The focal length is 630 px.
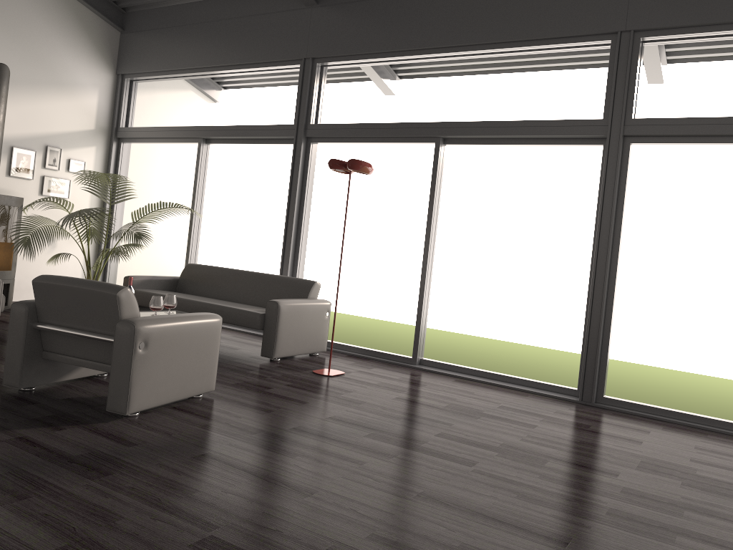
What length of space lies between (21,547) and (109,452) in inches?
36.5

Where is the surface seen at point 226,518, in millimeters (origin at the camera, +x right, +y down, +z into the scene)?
(-523, 1000, 2370)

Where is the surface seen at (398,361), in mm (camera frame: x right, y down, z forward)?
(311, 1080, 6184)

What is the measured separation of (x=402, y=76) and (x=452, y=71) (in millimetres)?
766

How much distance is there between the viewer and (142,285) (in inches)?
262

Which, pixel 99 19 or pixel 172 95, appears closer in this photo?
pixel 99 19

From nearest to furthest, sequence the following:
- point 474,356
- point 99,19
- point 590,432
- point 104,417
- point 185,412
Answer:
point 104,417 < point 185,412 < point 590,432 < point 474,356 < point 99,19

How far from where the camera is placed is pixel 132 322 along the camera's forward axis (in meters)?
3.43

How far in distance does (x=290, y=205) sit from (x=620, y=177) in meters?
3.38

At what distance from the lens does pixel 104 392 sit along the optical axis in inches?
155

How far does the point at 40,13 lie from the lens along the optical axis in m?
7.62

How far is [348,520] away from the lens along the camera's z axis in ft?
8.09

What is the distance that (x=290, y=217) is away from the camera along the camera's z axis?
6.90m

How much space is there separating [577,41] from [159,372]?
428 centimetres

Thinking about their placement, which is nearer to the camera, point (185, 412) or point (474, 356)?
point (185, 412)

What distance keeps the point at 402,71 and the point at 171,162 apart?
3732 millimetres

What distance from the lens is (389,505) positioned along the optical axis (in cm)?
265

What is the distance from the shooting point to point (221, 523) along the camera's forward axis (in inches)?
91.5

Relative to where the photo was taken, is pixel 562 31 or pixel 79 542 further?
pixel 562 31

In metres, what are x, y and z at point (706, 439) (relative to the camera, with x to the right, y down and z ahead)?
(2.37, 1.32, 4.43)

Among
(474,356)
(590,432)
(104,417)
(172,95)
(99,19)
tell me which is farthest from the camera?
(172,95)

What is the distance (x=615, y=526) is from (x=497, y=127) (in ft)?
12.5

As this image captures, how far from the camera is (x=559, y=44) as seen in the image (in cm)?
550
